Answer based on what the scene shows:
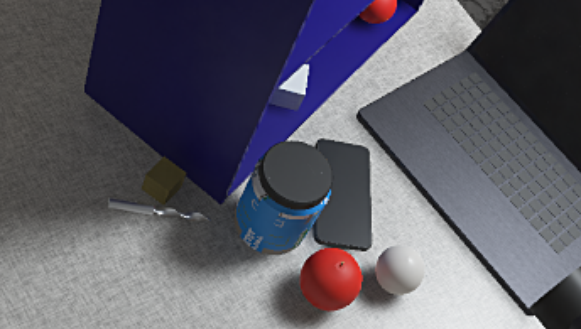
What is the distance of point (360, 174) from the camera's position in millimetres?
1180

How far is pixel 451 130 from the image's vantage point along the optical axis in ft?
4.11

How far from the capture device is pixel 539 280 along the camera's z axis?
1.17m

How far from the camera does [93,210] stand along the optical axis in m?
1.07

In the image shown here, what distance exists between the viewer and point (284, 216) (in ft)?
3.34

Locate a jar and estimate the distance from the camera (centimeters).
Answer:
(282, 198), 100.1 centimeters

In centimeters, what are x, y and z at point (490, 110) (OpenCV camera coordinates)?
(27.4, -7.3, 129.1)

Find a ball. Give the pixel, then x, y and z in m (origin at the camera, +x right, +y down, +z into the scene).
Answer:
[399, 269], at (0.122, 0.117, 1.072)

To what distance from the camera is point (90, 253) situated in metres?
1.04

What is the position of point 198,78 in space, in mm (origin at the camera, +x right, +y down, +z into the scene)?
(-94, -89, 989)

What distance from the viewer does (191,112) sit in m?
1.03

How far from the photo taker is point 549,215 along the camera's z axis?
1.22m
